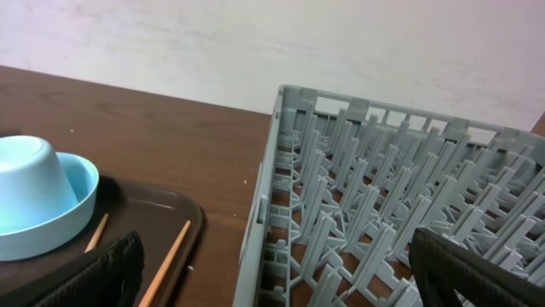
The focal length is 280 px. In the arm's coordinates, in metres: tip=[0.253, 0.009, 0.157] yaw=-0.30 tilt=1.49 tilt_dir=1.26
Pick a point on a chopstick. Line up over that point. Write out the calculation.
Chopstick: pixel (150, 293)
Where the gripper would land: below the picture
Gap right in the picture ≈ -0.082 m
Gap up in the picture ≈ 0.078 m
Picture right, in the arm's axes = (cos(yaw), sin(yaw)) = (cos(-0.30), sin(-0.30)) = (0.955, -0.296)
Picture up, in the arm's axes = (-sin(yaw), cos(yaw)) = (0.296, 0.955)
Move = gap right × picture right + gap up × picture up = -0.082 × (0.955, -0.296) + 0.078 × (0.296, 0.955) = (-0.055, 0.099) m
New position = tip + move = (0.253, 0.009) + (-0.055, 0.099) = (0.198, 0.108) m
Length of the move = √((-0.055)² + 0.099²) = 0.113 m
Lined up before moving (within 0.02 m)? 0.113 ≥ 0.02, so no
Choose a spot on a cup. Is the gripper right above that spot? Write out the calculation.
Cup: pixel (37, 192)
Where the gripper would land: below the picture
Gap right in the picture ≈ -0.190 m
Gap up in the picture ≈ 0.120 m
Picture right, in the arm's axes = (cos(yaw), sin(yaw)) = (cos(-0.30), sin(-0.30)) = (0.955, -0.296)
Picture up, in the arm's axes = (-sin(yaw), cos(yaw)) = (0.296, 0.955)
Move = gap right × picture right + gap up × picture up = -0.190 × (0.955, -0.296) + 0.120 × (0.296, 0.955) = (-0.146, 0.171) m
New position = tip + move = (0.253, 0.009) + (-0.146, 0.171) = (0.107, 0.180) m
Length of the move = √((-0.146)² + 0.171²) = 0.225 m
Lined up (within 0.02 m)? 0.225 ≥ 0.02, so no
